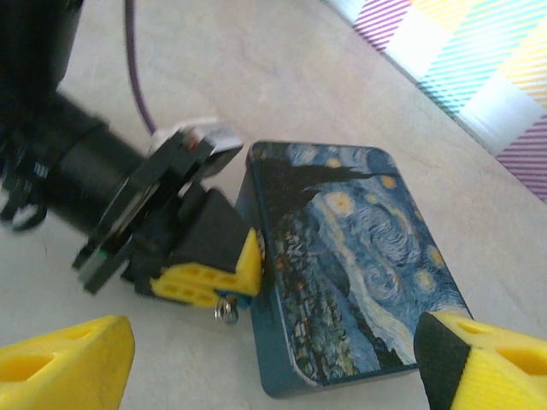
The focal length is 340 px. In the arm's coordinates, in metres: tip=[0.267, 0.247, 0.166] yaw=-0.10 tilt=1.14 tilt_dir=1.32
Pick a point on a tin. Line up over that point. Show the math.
Tin: at (342, 256)
Going straight down, the gripper lands at: (195, 406)
Error right in the image ≈ 0.073 m
Error up in the image ≈ 0.080 m
Image right, in the arm's axes = (cos(yaw), sin(yaw)) = (cos(-0.10), sin(-0.10)) = (0.995, -0.100)
Image up, in the arm's axes = (-sin(yaw), cos(yaw)) = (0.100, 0.995)
Move = error right × image right + error up × image up = 0.073 × (0.995, -0.100) + 0.080 × (0.100, 0.995) = (0.081, 0.072) m
New position = tip + move = (0.267, 0.247) + (0.081, 0.072) = (0.348, 0.319) m
Length of the move = √(0.081² + 0.072²) = 0.108 m
Already lined up (within 0.02 m)? 0.108 ≥ 0.02, so no
